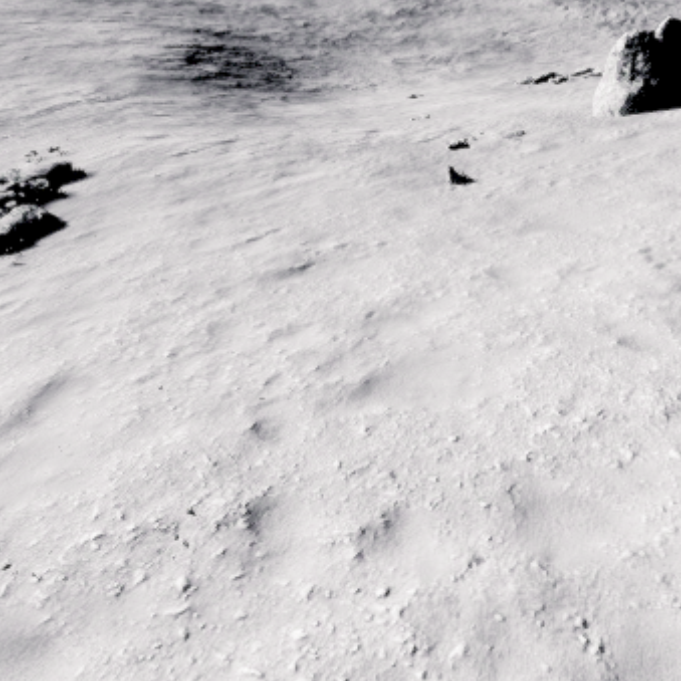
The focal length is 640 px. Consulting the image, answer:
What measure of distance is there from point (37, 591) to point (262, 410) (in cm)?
280

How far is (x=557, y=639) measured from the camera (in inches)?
157

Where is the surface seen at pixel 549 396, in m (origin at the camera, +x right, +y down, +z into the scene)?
(2.13, 0.58, 6.50)

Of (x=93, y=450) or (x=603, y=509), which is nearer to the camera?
(x=603, y=509)

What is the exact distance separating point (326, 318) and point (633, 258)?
456 cm

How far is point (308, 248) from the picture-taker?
38.8 ft

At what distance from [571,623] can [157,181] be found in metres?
16.3

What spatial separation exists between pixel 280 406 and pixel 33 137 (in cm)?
2412

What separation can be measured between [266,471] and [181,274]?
6.12 m

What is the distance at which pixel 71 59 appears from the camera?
3964 centimetres

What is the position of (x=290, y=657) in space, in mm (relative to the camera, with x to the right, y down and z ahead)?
(-328, 2084, 4084)

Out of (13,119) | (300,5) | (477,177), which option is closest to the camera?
(477,177)

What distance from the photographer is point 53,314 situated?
10.3m

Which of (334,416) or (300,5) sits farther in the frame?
(300,5)

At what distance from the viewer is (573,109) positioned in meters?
23.7

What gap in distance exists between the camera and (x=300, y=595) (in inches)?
179

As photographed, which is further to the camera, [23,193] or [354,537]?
[23,193]

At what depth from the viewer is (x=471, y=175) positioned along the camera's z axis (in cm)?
1559

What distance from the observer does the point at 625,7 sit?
76659 mm

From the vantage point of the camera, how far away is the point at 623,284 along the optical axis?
865 centimetres

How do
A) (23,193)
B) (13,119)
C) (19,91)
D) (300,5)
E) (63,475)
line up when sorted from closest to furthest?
(63,475), (23,193), (13,119), (19,91), (300,5)

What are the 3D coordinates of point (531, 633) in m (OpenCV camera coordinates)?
(1.24, 1.90, 4.04)

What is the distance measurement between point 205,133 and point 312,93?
17341 mm
